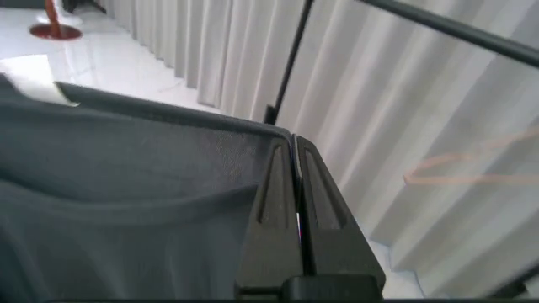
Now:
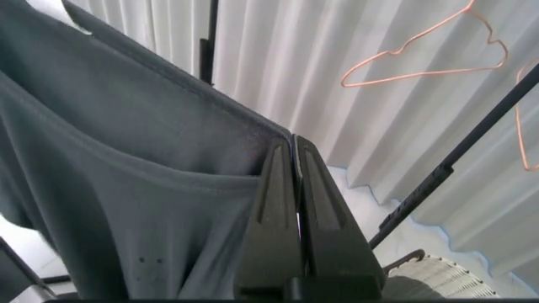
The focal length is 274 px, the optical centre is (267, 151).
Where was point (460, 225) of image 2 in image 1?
out of view
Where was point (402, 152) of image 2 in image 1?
[458, 244]
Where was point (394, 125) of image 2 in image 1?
[451, 213]
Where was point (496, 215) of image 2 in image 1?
out of view
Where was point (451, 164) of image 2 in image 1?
[525, 283]
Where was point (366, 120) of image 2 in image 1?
[419, 201]
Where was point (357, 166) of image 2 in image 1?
[404, 247]
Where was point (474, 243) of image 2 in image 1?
out of view
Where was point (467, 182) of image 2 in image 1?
out of view
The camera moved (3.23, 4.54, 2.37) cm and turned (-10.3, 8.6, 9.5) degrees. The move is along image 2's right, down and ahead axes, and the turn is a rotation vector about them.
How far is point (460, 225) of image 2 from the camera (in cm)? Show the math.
In image 1: out of view, so can't triangulate
Depth ~ 132.2 cm
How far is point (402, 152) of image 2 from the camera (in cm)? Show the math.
In image 1: (458, 244)
Lens distortion: small
With the camera's turn undone = (458, 244) rotated by (10.3, -8.6, -9.5) degrees = (405, 161)
Shift in y = 161 - 152 = 9 px, too small to triangulate
Depth ~ 127.8 cm
